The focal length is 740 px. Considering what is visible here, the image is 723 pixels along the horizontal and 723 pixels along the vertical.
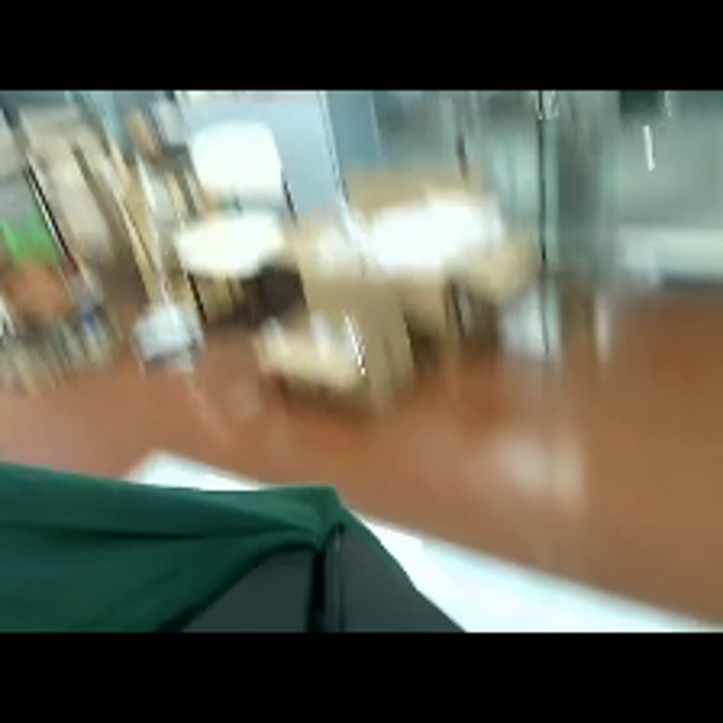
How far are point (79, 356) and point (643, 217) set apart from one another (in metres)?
2.044

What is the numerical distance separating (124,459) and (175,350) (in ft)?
1.954

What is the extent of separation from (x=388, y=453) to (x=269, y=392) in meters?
0.518

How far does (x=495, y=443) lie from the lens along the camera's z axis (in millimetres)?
1876

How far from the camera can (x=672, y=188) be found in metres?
2.458

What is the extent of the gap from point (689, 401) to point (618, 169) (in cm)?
95.7

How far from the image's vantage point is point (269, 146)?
2.608 metres

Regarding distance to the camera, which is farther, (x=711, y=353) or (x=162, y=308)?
(x=162, y=308)

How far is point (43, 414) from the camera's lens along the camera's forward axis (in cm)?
246.5

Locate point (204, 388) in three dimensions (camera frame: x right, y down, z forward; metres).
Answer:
(-0.349, -0.043, 2.381)

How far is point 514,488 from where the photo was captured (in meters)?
1.734

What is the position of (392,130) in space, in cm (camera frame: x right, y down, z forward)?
(29.4, -101.9, 277.5)

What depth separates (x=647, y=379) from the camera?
78.24 inches

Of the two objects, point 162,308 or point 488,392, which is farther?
point 162,308

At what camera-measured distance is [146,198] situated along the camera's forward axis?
9.067ft

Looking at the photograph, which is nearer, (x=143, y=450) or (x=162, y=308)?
(x=143, y=450)

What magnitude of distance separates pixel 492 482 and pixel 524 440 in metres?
0.174

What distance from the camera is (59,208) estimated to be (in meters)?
3.064

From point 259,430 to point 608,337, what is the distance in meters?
1.063

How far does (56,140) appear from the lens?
9.508 feet

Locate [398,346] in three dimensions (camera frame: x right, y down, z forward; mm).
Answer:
(248, -162, 2155)
